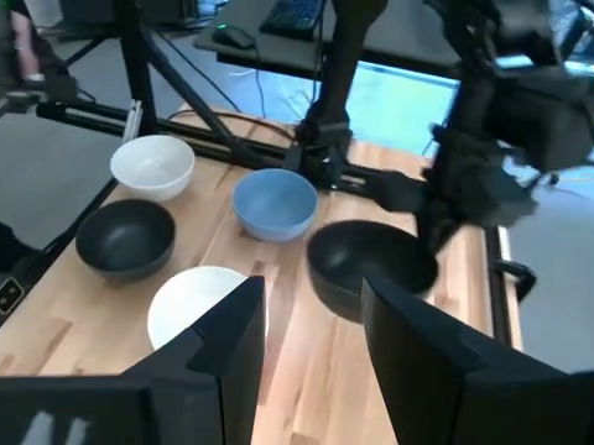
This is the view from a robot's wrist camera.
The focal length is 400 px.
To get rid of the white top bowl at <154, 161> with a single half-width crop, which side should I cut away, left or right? Left
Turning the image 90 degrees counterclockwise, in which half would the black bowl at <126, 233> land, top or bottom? Bottom
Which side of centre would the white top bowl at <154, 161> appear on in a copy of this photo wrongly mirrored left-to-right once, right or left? Right
